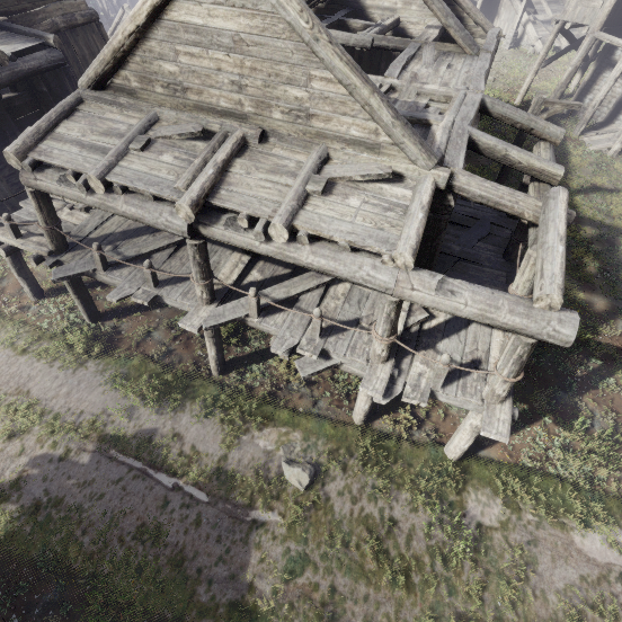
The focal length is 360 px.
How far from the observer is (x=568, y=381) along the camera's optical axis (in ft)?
35.2

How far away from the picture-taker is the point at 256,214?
6.76m

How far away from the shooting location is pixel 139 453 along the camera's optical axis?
29.4 ft

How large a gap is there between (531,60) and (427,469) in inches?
1283

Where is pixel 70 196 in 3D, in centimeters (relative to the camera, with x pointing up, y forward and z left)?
(252, 791, 529)

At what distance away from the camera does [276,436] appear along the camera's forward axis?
9354mm

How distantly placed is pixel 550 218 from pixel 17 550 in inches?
494

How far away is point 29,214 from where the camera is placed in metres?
10.8

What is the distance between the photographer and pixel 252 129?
7655mm

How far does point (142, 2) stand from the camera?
22.5 ft

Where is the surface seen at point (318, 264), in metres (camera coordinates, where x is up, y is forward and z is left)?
(0.87, 6.67, -0.14)

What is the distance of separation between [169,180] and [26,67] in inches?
388

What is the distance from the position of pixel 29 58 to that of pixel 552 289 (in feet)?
55.5

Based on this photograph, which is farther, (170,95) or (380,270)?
(170,95)

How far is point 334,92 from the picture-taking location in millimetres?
6753

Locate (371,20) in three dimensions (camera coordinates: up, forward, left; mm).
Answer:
(13644, 16875, -2837)

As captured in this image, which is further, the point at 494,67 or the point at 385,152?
the point at 494,67

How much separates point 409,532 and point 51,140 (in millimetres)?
11878

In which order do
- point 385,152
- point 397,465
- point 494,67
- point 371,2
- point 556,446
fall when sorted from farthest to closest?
1. point 494,67
2. point 371,2
3. point 556,446
4. point 397,465
5. point 385,152

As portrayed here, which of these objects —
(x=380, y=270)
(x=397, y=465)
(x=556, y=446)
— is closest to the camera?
(x=380, y=270)

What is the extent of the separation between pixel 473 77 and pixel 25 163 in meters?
12.1

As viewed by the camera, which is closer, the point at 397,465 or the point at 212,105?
the point at 212,105

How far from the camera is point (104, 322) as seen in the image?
38.5 ft
